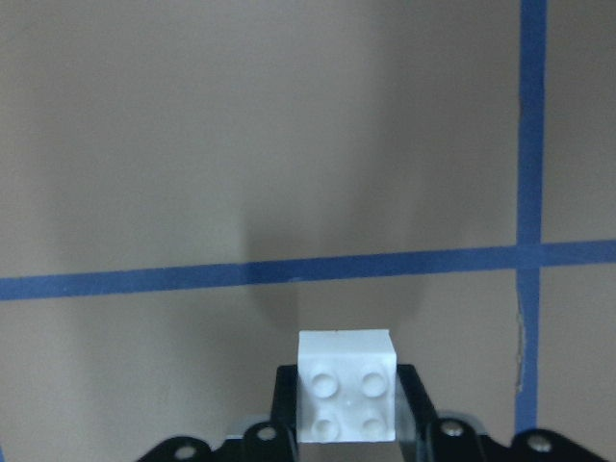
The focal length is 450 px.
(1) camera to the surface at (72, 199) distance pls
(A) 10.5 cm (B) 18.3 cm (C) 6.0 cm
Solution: (B)
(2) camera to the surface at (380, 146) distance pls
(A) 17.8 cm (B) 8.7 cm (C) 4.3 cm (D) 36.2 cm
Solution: (A)
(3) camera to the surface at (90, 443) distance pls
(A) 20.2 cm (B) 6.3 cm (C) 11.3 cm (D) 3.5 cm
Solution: (A)
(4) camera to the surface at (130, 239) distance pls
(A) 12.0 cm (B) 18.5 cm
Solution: (B)
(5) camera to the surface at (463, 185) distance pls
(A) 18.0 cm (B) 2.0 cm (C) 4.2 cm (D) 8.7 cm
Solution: (A)
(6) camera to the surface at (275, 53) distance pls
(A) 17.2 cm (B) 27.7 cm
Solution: (A)
